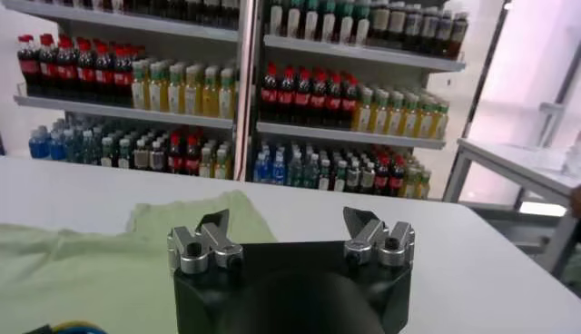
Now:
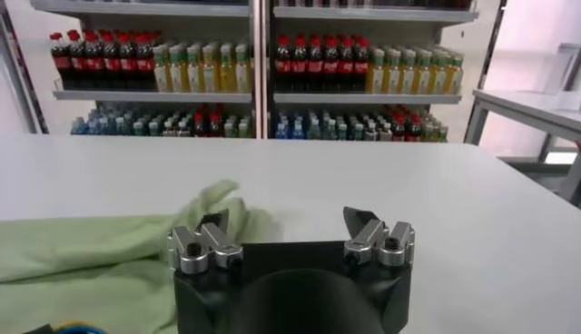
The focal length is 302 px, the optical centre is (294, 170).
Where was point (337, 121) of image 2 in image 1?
[320, 155]
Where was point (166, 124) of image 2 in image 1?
[139, 143]
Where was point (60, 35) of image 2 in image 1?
[31, 38]
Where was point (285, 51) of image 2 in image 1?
[272, 80]
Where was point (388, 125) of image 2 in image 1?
[372, 165]
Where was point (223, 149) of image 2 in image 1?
[188, 191]
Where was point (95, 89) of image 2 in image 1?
[64, 98]
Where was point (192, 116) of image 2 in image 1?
[168, 136]
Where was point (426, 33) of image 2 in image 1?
[413, 77]
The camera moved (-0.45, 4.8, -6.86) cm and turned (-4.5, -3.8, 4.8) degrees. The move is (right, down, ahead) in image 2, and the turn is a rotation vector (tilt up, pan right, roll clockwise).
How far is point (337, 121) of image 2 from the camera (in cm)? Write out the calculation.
Match in image 1: (320, 155)
Lens distortion: small
Corrected for the turn = (320, 155) rotated by (4.5, 3.8, -4.8) degrees = (338, 128)
Disparity in y = 128 - 121 = 7 px, too small to triangulate
Estimated depth ≈ 150.9 cm
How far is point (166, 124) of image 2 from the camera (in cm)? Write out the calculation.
Match in image 1: (139, 143)
Lens distortion: small
Corrected for the turn = (139, 143) rotated by (4.5, 3.8, -4.8) degrees = (160, 132)
Disparity in y = 132 - 124 = 8 px, too small to triangulate
Estimated depth ≈ 142.7 cm
